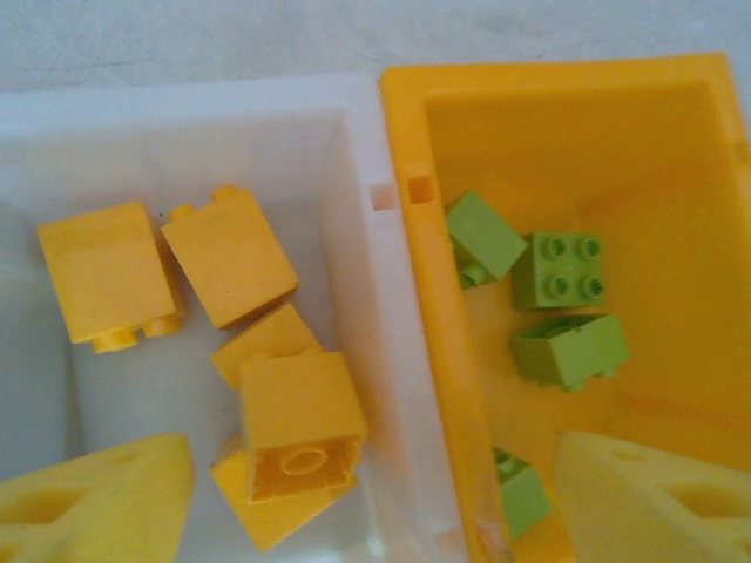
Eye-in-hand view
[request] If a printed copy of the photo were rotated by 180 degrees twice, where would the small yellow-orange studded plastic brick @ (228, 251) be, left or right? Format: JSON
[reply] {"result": "left"}
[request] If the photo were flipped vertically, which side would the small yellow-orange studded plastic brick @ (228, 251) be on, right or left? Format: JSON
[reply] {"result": "left"}
